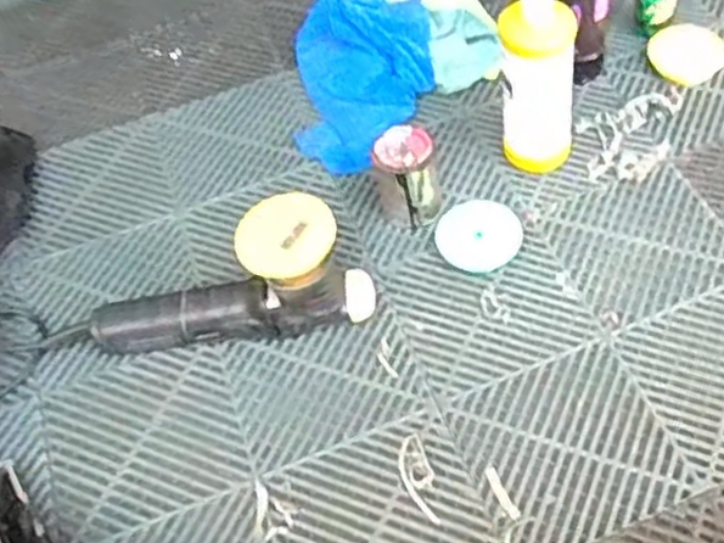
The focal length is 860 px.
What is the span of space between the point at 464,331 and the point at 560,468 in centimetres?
19.0

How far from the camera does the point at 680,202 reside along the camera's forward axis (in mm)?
990

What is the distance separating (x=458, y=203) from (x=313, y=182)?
0.665ft

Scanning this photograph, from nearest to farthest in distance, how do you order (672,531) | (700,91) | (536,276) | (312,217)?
(672,531)
(312,217)
(536,276)
(700,91)

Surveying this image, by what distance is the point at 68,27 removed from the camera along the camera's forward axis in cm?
139.4

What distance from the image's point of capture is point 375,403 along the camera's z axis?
90.3cm

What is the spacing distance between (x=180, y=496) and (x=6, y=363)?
0.908 ft

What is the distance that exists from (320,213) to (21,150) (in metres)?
0.542

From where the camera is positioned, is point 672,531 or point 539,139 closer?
point 672,531

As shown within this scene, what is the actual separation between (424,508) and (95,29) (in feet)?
3.107

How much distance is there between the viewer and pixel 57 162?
3.951ft

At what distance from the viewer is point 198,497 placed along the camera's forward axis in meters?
0.875

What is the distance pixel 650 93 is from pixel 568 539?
0.604 m

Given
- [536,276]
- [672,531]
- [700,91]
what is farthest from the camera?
[700,91]

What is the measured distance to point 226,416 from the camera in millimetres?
925

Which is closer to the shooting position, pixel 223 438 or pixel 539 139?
pixel 223 438

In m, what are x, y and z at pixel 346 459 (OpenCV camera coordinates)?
(-0.015, 0.190, 0.868)

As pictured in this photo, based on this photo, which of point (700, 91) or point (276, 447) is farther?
point (700, 91)

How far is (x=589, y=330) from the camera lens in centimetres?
90.9

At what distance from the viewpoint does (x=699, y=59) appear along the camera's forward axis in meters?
1.111

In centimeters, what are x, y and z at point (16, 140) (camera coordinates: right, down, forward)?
(-44.9, -17.1, 119.1)

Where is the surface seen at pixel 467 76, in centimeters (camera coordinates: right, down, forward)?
(14.4, -26.2, 114.8)

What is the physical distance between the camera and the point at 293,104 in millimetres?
1186
